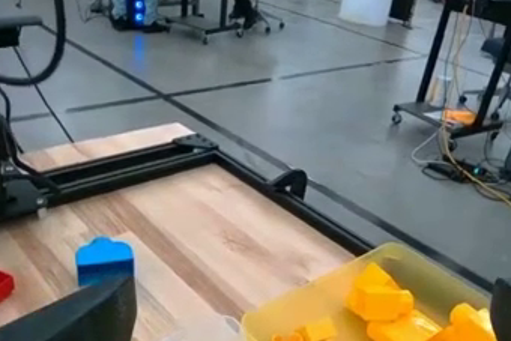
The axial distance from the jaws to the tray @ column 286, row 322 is three hundred forty millimetres.
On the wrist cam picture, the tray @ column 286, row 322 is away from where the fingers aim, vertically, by two hundred thirty millimetres down.
